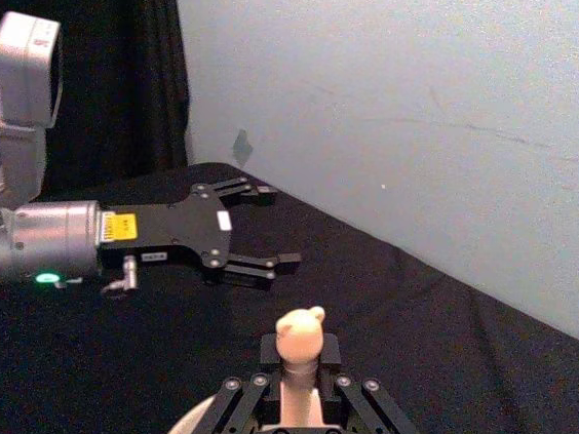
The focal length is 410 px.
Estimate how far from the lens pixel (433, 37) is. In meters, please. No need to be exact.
approximately 0.44 metres
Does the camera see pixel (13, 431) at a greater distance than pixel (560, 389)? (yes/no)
no
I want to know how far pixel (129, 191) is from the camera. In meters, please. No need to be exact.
approximately 0.70 metres
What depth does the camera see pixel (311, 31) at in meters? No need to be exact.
approximately 0.57 metres
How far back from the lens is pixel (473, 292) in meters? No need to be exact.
approximately 0.46 metres
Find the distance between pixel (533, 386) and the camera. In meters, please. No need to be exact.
approximately 0.35 metres
